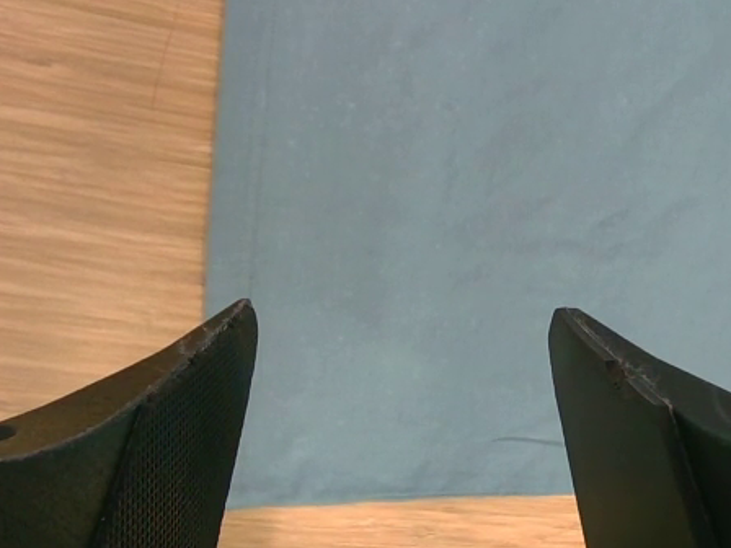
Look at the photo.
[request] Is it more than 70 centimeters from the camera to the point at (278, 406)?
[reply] Nope.
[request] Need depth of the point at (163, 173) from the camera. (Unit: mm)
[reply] 317 millimeters or so.
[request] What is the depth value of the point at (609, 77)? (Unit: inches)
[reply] The point at (609, 77) sits about 13.1 inches away.
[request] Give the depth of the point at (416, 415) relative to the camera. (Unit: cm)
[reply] Roughly 34.6 centimeters.
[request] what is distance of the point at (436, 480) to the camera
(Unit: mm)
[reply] The depth is 352 millimeters.
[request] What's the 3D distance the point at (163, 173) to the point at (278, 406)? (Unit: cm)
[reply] I get 12.9 centimeters.
